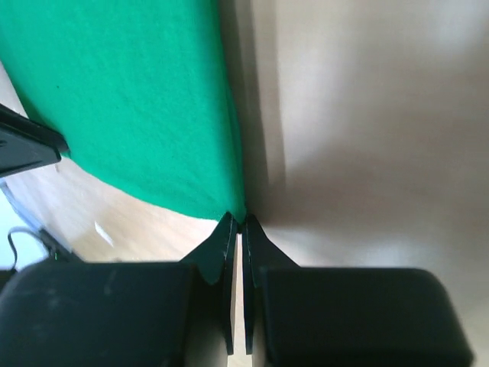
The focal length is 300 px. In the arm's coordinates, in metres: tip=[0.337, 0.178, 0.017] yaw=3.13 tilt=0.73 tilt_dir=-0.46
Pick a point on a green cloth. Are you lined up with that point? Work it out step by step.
Green cloth: pixel (124, 76)
Spot straight below the gripper: (248, 212)
Gap right in the image ≈ -0.068 m
Gap up in the image ≈ 0.060 m
Image right, in the arm's axes = (cos(yaw), sin(yaw)) = (cos(3.13), sin(3.13)) = (-1.000, 0.012)
Image up, in the arm's axes = (-sin(yaw), cos(yaw)) = (-0.012, -1.000)
Move = gap right × image right + gap up × image up = -0.068 × (-1.000, 0.012) + 0.060 × (-0.012, -1.000) = (0.067, -0.061) m
New position = tip + move = (0.337, 0.178) + (0.067, -0.061) = (0.404, 0.117) m
Length of the move = √(0.067² + (-0.061)²) = 0.091 m
Lined up (within 0.02 m)? 0.091 ≥ 0.02, so no
